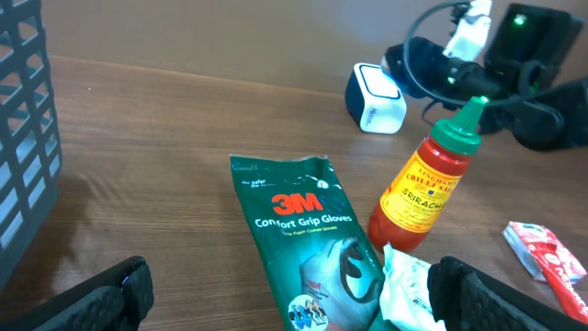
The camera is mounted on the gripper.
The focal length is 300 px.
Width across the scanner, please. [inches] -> 4.4 inches
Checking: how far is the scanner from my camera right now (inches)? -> 20.6 inches
